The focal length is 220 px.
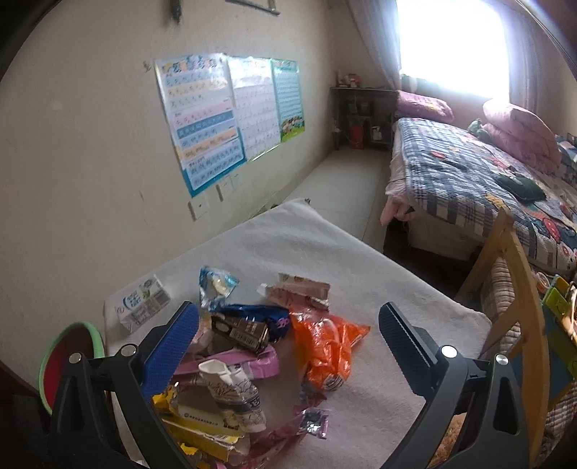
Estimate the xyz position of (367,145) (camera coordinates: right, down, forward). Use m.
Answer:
(0.913, -1.138, 2.275)

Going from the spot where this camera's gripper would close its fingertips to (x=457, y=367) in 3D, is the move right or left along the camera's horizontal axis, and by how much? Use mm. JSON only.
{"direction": "right", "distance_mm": 59}

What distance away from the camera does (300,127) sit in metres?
1.54

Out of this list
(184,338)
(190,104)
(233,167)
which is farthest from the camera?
(233,167)

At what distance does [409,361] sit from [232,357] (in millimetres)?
220

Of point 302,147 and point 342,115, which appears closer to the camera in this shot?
point 302,147

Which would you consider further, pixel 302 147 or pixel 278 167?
pixel 302 147

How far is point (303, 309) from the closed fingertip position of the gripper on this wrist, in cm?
17.1

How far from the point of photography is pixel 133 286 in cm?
40.5

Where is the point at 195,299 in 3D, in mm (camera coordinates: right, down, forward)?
(-169, 102, 366)

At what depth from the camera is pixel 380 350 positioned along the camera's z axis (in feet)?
0.85

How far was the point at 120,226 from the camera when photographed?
1.873 ft

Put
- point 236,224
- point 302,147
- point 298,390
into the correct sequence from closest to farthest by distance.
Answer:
point 298,390 → point 236,224 → point 302,147

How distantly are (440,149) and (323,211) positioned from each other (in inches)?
31.94

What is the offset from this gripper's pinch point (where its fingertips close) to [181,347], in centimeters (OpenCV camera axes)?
(-5.1, 1.3, -4.3)

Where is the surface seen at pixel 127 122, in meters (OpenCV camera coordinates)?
(-0.514, -0.387, 0.485)

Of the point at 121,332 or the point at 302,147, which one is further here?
the point at 302,147

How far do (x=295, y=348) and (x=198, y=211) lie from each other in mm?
788

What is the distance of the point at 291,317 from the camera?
0.896 feet

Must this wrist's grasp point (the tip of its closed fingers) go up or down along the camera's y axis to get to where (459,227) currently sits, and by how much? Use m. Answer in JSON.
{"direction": "up", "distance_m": 0.074}

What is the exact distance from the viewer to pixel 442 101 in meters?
1.52

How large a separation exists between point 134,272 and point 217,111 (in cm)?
75.0

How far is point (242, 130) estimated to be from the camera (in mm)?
1002

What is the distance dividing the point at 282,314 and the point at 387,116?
2.60 metres

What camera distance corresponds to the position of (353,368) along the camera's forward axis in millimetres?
245

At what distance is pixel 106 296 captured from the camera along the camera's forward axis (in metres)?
0.55

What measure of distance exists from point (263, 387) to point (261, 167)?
3.867ft
